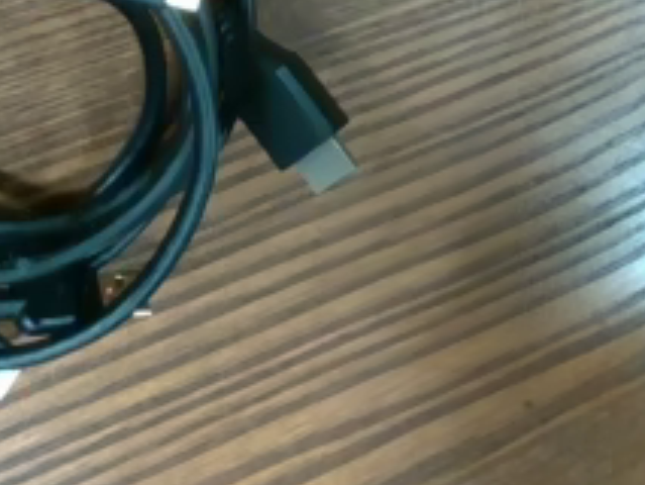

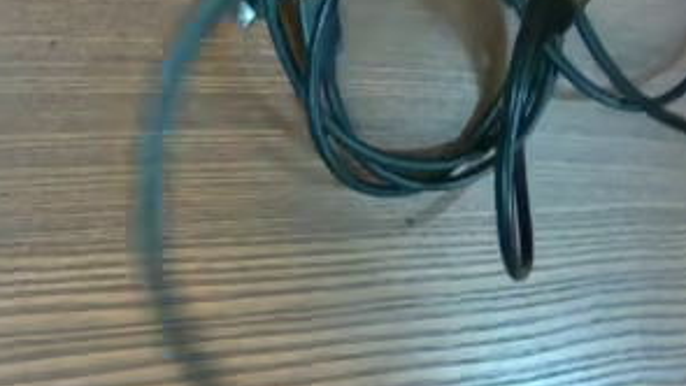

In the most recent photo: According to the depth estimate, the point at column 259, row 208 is 30.5 cm from the camera.
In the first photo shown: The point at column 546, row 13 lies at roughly 28.4 cm from the camera.
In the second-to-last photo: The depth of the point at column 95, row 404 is 27.2 cm.
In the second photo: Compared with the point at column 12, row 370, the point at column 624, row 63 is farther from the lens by 7.7 cm.
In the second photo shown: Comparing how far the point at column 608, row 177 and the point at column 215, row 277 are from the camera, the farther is the point at column 608, row 177.
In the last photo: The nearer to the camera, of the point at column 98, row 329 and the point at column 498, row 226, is the point at column 98, row 329.
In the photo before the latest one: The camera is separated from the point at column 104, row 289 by 25.8 cm.
